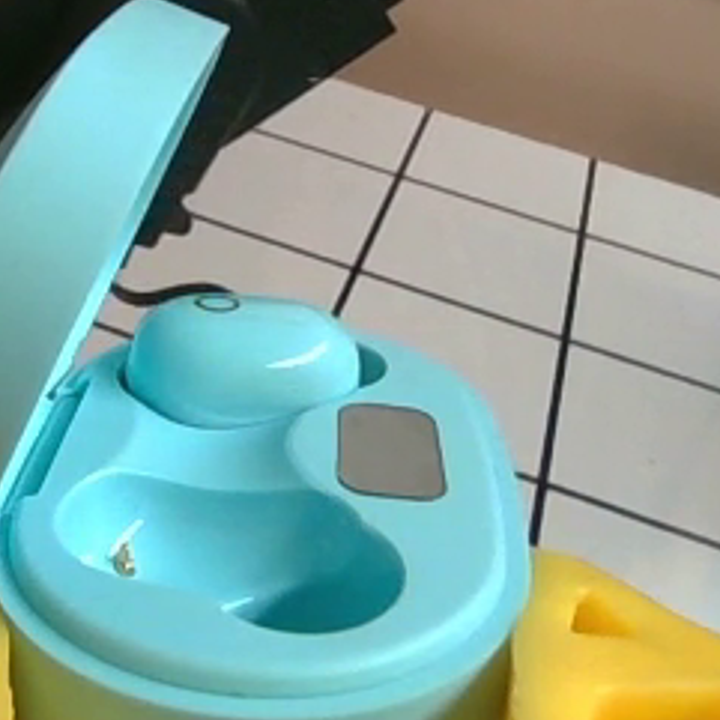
the tiny light-blue earbud maximum length ... 0.021 meters
camera-to-tiny light-blue earbud distance ... 0.103 meters
the lid observed depth ... 0.086 meters
